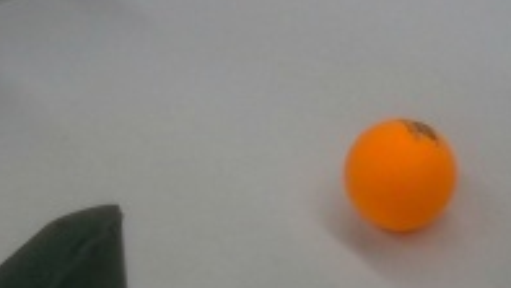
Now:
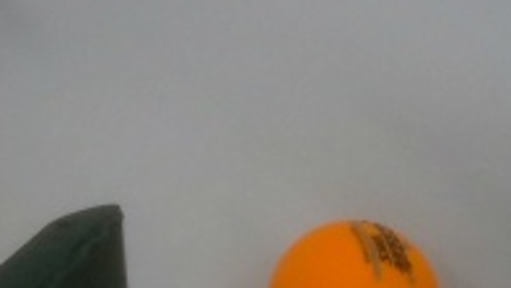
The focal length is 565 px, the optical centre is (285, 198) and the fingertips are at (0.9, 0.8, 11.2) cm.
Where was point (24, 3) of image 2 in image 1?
[139, 13]
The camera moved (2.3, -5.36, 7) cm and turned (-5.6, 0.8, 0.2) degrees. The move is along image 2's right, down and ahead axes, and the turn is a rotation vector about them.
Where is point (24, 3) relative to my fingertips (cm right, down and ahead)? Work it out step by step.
In image 1: (139, 13)
Lens distortion: small
Without the rotation = (139, 13) rotated by (5.6, -0.8, -0.2) degrees = (124, -51)
Disparity in x = 124 − 24 = 100 px
Pixels from centre = 124 − 285 = -161 px
Depth = (focal length × move right − pixels from centre × move ahead) ÷ disparity = (565 × 2.3 − (-161) × 7) ÷ 100 = (1299.5 − (-1127)) ÷ 100 = 2426.5 ÷ 100 = 24.3 cm
Right of the camera = (x − centre x) × depth ÷ focal length = (24 − 285) × 24.3 ÷ 565 = -11.2 cm
Down from the camera = (y − centre y) × depth ÷ focal length = (3 − 198) × 24.3 ÷ 565 = -8.4 cm
From the fingertips = (right, down, depth) − fingertips = (-11.2, -8.4, 24.3) − (0.9, 0.8, 11.2) = (-12.1, -9.2, 13.1) cm
Between the fingers? no
